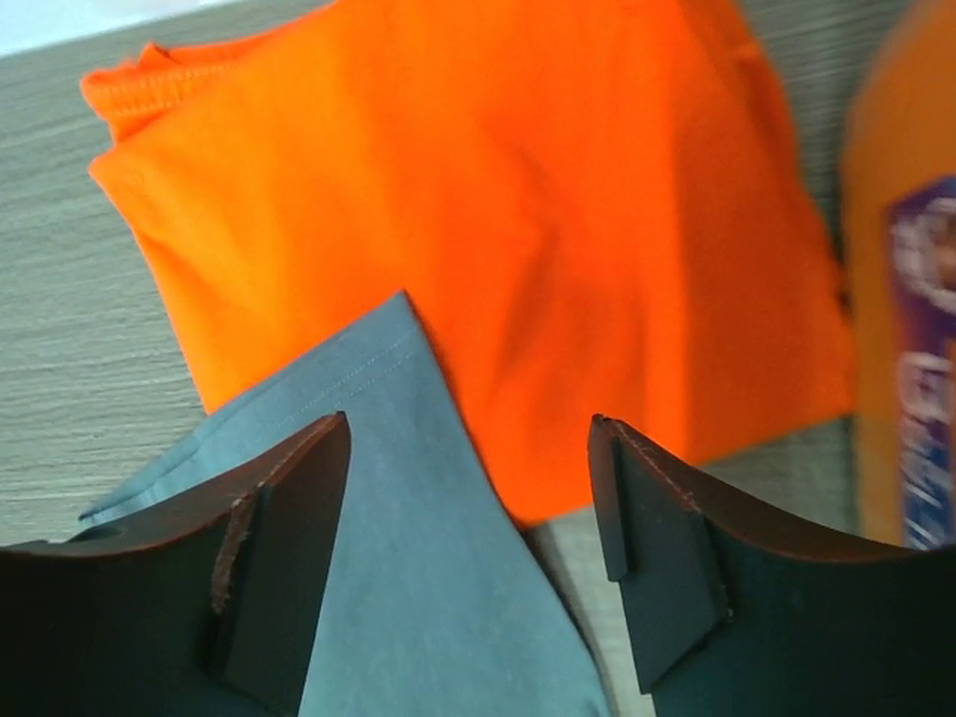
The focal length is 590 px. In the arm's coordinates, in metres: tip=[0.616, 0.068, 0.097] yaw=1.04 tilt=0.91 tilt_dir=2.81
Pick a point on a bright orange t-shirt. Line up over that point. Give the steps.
Bright orange t-shirt: at (569, 172)
Going straight down, the gripper lands at: (509, 412)
Error right in the image ≈ 0.021 m
Error up in the image ≈ 0.079 m
Image right, in the arm's axes = (cos(yaw), sin(yaw)) = (cos(1.04), sin(1.04)) = (0.506, 0.862)
Image up, in the arm's axes = (-sin(yaw), cos(yaw)) = (-0.862, 0.506)
Move = error right × image right + error up × image up = 0.021 × (0.506, 0.862) + 0.079 × (-0.862, 0.506) = (-0.057, 0.058) m
New position = tip + move = (0.616, 0.068) + (-0.057, 0.058) = (0.559, 0.126) m
Distance to move = √((-0.057)² + 0.058²) = 0.081 m
Lined up before the move (within 0.02 m)? 0.081 ≥ 0.02, so no
